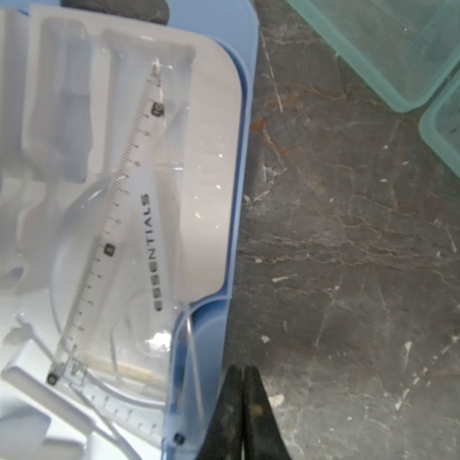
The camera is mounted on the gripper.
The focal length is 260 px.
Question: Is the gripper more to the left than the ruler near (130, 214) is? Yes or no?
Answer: no

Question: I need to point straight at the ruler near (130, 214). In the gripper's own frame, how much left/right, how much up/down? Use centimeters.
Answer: 4.1 centimeters left / 5.2 centimeters up.

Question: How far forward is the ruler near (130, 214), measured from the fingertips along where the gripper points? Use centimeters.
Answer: Roughly 2.1 centimeters.

